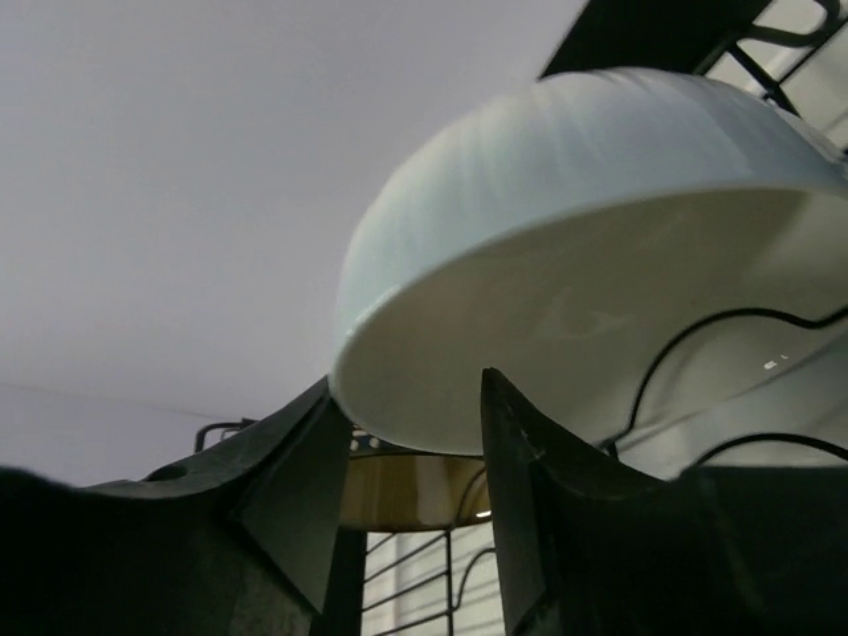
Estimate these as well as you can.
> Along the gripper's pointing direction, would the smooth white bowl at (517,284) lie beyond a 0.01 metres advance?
Yep
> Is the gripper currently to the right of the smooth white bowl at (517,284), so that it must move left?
Nope
